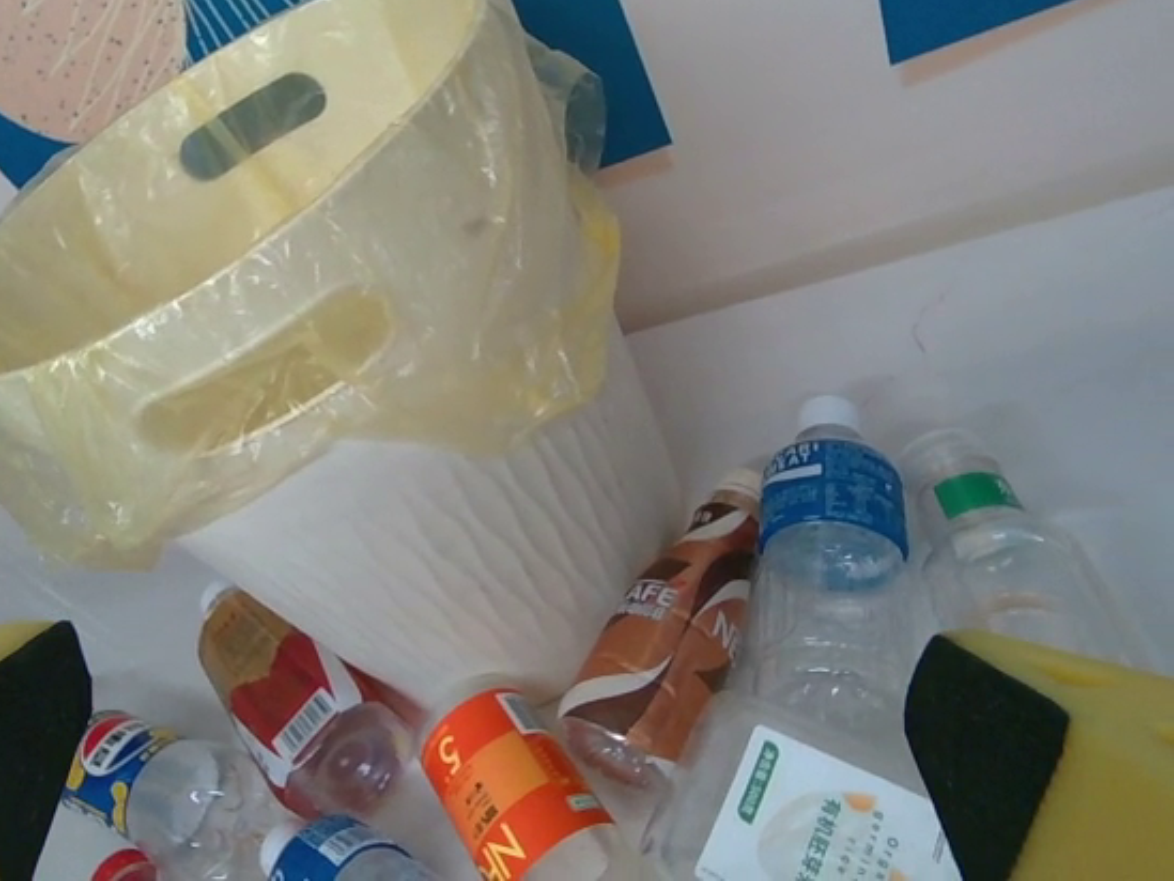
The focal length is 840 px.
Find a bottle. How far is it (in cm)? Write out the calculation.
Pixel: (653, 672)
Edge pixels: (627, 593), (733, 654)
Apparent size = sqrt((733 - 627)^2 + (654 - 593)^2) = 122 px
Physical size: about 5.2 cm
Depth = focal length * physical size / apparent size = 840 * 5.2 / 122 = 35.8 cm
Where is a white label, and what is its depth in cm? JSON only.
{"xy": [805, 815], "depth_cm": 29.7}
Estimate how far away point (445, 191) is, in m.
0.253
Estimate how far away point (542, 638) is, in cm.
39.1
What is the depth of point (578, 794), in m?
0.346
